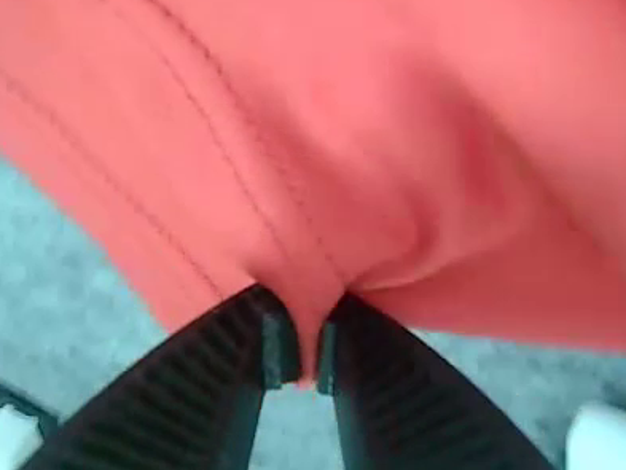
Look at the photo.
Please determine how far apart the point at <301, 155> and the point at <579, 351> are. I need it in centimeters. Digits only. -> 7.2
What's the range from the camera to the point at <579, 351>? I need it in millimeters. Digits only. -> 146
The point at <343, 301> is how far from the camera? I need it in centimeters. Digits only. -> 12.8
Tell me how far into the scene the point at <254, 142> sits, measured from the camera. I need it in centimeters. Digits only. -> 12.0
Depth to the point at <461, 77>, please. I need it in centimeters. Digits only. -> 10.5
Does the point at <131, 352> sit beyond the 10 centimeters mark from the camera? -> yes
